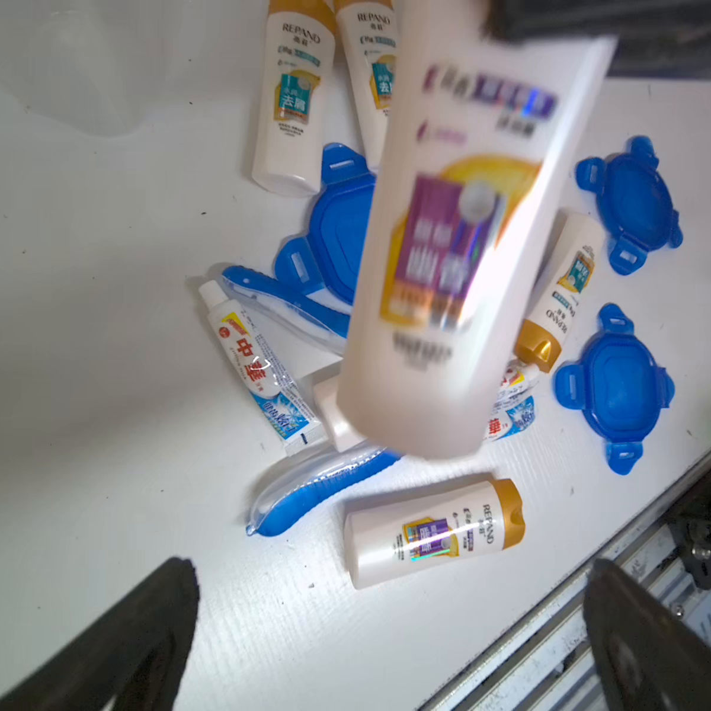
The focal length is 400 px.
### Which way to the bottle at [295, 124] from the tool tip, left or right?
Left.

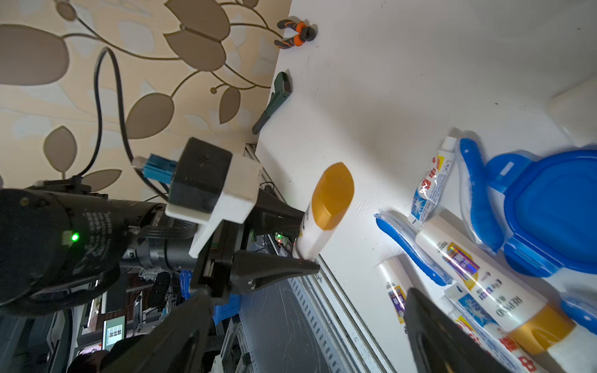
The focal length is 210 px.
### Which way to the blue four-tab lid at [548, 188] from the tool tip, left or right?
Right.

